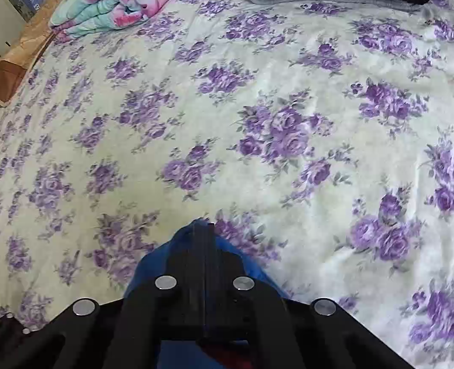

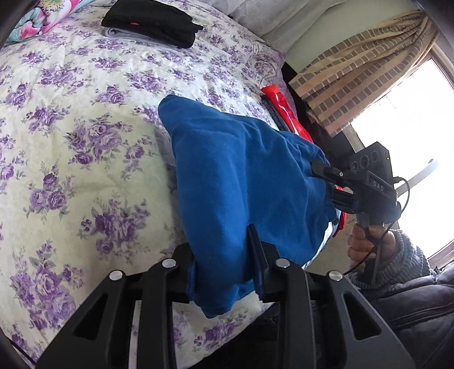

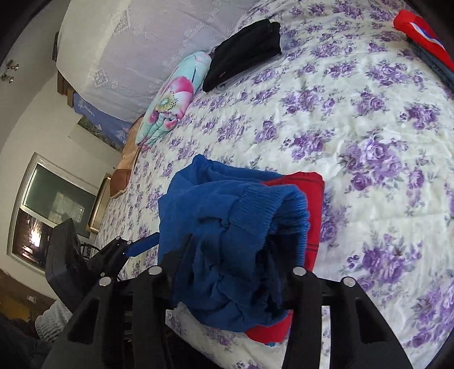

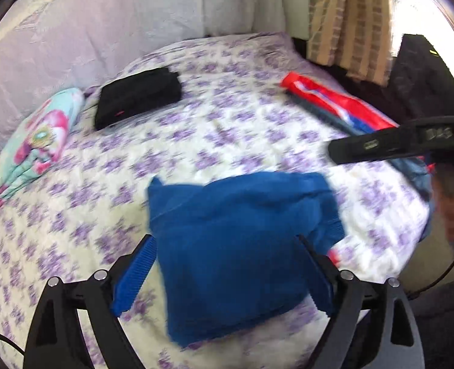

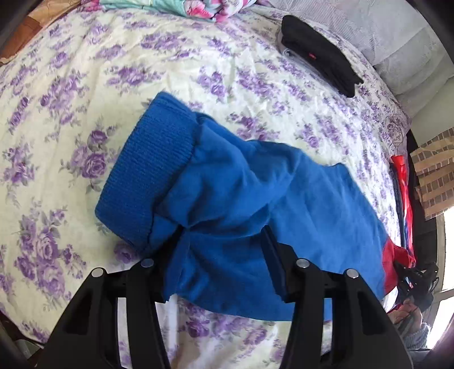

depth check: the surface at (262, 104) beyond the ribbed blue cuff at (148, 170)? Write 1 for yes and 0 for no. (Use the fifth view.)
1

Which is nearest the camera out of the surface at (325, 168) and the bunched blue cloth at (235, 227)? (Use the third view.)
bunched blue cloth at (235, 227)

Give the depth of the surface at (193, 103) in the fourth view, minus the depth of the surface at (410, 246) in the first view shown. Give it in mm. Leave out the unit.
352

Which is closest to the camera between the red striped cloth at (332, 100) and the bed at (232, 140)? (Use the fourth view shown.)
bed

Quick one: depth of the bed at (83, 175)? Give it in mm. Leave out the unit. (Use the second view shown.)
126

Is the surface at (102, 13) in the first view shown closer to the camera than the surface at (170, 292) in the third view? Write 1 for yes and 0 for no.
0

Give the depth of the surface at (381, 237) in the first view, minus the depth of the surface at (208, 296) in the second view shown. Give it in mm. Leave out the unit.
54

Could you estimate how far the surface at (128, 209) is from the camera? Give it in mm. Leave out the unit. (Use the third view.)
605

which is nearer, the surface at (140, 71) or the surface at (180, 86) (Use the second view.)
surface at (140, 71)

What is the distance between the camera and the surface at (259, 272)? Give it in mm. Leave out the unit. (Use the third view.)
106

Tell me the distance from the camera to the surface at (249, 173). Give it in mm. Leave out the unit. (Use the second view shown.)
139

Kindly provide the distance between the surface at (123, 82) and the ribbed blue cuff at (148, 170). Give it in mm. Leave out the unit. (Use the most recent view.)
130

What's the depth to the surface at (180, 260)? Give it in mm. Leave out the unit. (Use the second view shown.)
83

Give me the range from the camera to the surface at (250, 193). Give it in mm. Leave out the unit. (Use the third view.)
121

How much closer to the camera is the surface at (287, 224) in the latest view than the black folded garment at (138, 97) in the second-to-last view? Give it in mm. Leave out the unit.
264

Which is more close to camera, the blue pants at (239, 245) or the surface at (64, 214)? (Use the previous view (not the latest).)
blue pants at (239, 245)

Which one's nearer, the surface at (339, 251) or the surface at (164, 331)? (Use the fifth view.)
surface at (164, 331)

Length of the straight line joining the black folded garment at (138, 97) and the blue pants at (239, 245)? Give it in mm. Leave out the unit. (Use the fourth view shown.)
447

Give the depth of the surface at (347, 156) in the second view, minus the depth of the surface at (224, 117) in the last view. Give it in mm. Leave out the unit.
610

